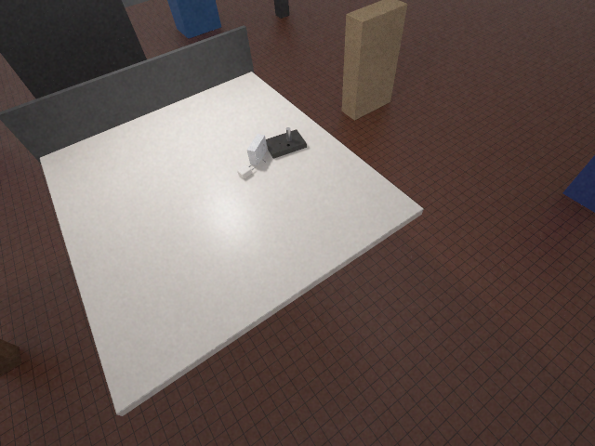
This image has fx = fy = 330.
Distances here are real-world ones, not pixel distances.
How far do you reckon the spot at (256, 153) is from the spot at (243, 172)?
Approx. 0.08 metres.

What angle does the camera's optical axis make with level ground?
Approx. 53°.

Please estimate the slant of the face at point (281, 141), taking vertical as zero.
Approx. 89°.

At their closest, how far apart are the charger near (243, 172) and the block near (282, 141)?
Approx. 0.08 metres.

